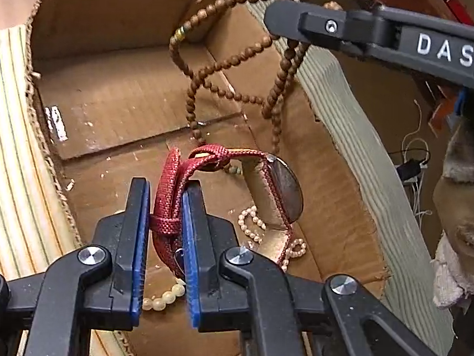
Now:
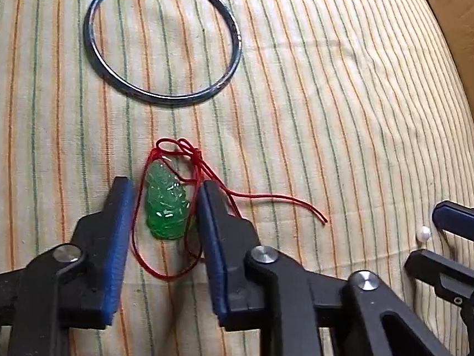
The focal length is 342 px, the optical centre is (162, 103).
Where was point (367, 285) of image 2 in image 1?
on the gripper
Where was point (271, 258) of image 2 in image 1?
on the gripper
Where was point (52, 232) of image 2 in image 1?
out of view
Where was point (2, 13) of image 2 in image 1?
out of view
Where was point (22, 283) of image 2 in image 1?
on the gripper
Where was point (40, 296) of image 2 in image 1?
on the gripper
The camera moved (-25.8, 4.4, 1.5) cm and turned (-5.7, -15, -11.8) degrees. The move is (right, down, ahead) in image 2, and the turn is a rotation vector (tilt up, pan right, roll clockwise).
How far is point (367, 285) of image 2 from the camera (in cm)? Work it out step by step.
Match in image 1: it moves with the camera, so can't triangulate
Estimated depth ~ 6.2 cm
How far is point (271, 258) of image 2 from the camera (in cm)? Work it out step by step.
Match in image 1: it moves with the camera, so can't triangulate
Estimated depth ~ 7.6 cm
